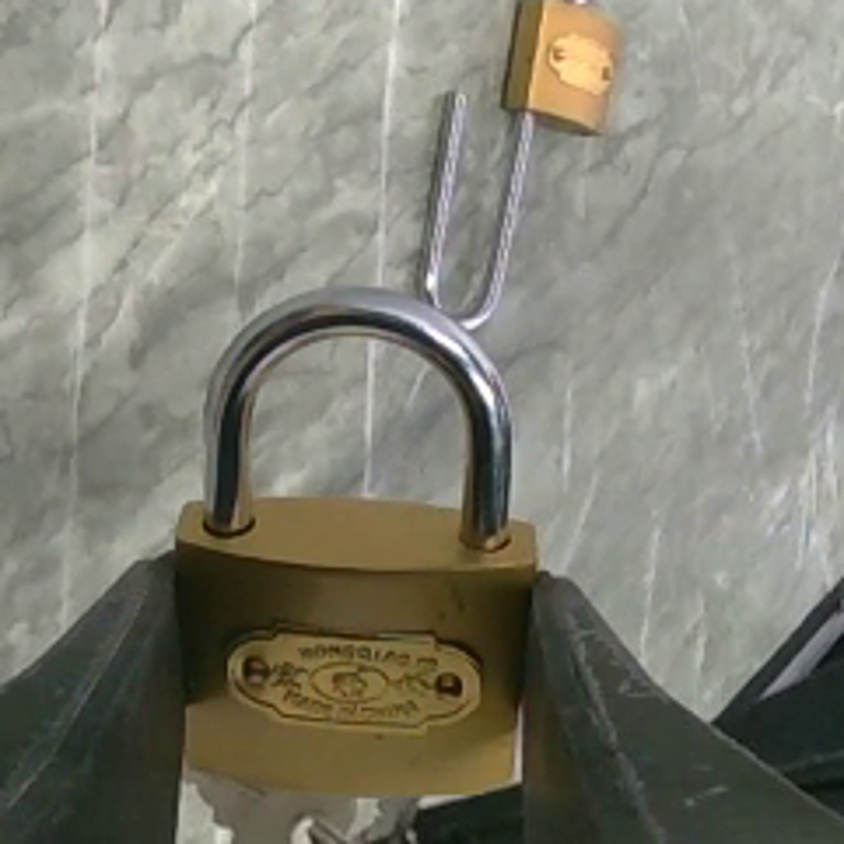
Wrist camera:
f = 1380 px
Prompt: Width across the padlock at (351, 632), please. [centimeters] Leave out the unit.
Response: 3.6

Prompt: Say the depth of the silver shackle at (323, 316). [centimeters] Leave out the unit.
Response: 13.2

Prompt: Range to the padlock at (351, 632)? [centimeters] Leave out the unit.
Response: 14.0

